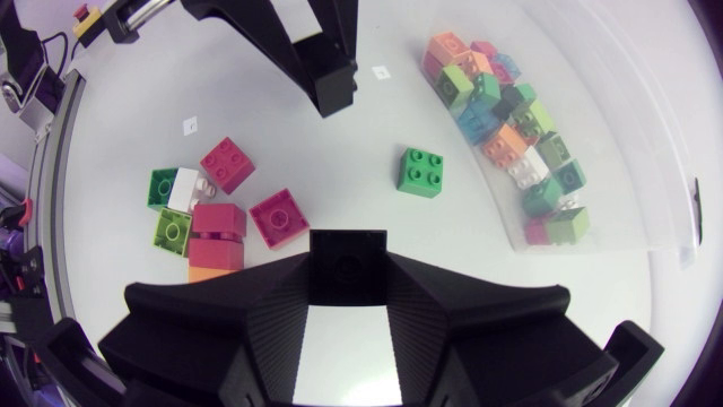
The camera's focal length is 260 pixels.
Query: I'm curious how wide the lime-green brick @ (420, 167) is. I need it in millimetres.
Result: 33 mm
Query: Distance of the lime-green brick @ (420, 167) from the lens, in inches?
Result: 7.7 in
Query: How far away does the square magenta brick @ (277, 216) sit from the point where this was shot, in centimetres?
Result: 17.3 cm
